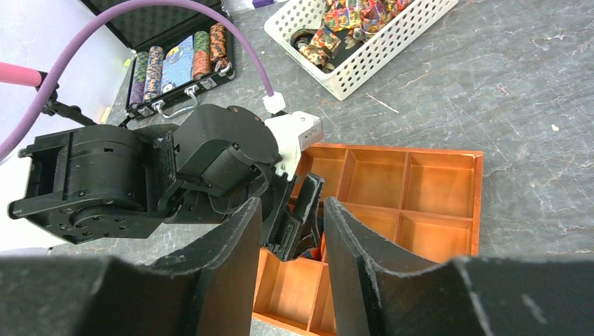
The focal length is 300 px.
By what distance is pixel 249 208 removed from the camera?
124 millimetres

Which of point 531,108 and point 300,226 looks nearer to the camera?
point 300,226

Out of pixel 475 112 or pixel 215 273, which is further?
pixel 475 112

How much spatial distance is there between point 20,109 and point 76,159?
708mm

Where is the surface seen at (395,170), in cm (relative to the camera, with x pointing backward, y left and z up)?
(-44.7, -14.7, -0.2)

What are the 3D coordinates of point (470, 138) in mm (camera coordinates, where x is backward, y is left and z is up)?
(-424, -247, 43)

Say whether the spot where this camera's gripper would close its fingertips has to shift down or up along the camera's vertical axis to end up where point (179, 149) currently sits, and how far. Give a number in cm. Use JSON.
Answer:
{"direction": "up", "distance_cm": 3.2}

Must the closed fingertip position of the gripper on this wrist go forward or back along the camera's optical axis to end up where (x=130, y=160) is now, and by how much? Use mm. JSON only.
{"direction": "forward", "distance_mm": 77}

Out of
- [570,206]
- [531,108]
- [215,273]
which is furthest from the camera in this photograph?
[531,108]

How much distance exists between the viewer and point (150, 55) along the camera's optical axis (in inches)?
29.85

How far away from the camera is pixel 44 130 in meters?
0.74

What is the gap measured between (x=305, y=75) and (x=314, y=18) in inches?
4.66

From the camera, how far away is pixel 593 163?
0.36 m

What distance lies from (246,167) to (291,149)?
8.8 cm

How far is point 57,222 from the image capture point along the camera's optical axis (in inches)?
8.01

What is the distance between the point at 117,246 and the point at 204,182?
499 mm

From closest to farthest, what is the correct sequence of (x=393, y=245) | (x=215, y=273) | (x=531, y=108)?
(x=215, y=273) < (x=393, y=245) < (x=531, y=108)

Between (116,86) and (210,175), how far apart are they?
0.88m

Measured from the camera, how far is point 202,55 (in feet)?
2.26

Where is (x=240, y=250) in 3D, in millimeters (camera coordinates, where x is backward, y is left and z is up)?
(-90, 16, -24)

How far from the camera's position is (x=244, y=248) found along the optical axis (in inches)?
3.80

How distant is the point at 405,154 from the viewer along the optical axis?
1.354ft

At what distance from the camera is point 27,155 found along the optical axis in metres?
0.21

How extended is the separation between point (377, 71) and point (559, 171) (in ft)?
0.97

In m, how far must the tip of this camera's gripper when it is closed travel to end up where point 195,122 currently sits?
0.11

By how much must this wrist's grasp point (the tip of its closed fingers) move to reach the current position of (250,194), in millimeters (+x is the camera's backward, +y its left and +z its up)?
(-116, 38, -6)
